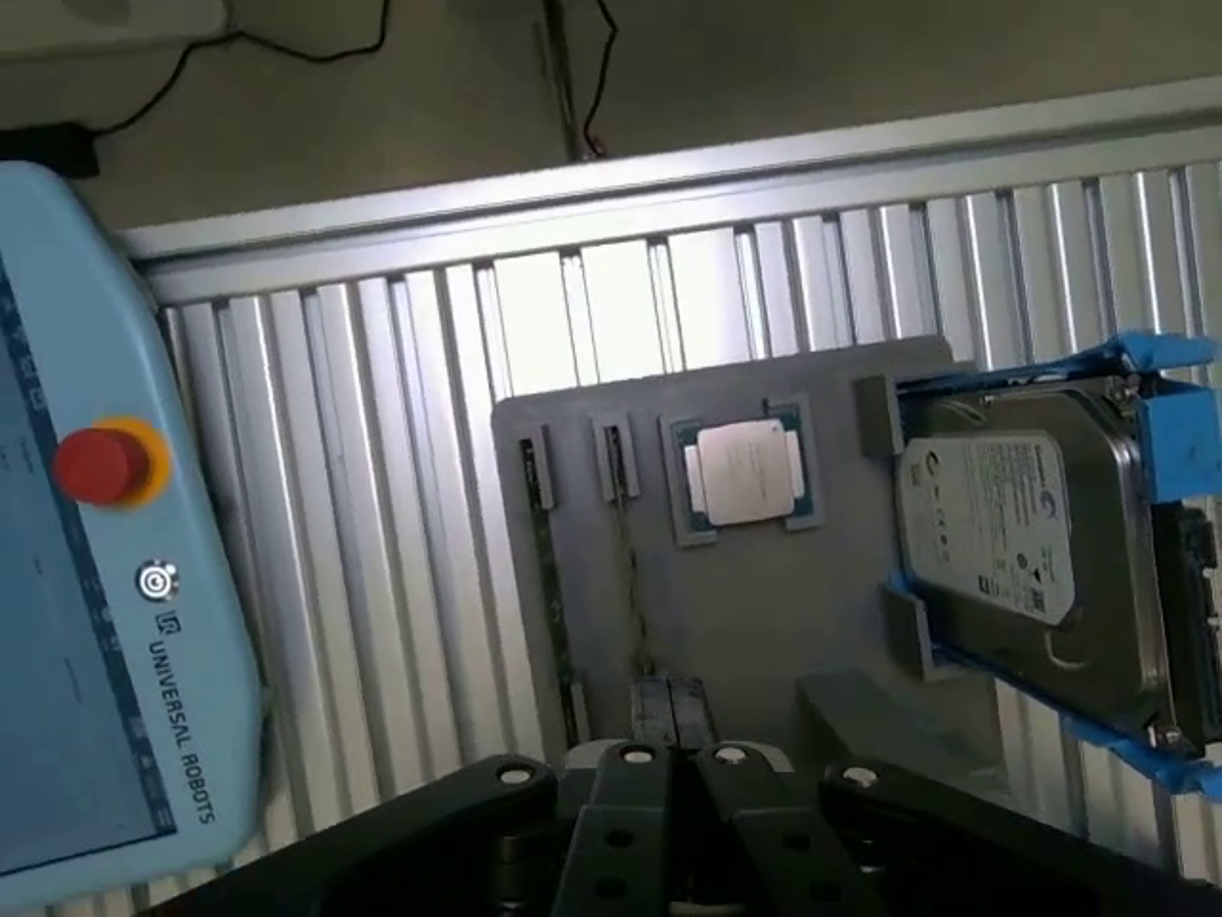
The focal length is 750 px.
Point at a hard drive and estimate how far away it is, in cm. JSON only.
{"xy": [1041, 545], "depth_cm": 22.9}
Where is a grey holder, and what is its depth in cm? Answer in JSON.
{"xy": [802, 633], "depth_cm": 33.7}
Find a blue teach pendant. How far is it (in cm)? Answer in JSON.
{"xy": [86, 575], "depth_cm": 30.5}
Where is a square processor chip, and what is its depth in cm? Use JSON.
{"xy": [745, 472], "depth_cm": 32.1}
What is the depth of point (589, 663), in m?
0.336
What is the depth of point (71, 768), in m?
0.313
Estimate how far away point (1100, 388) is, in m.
0.197
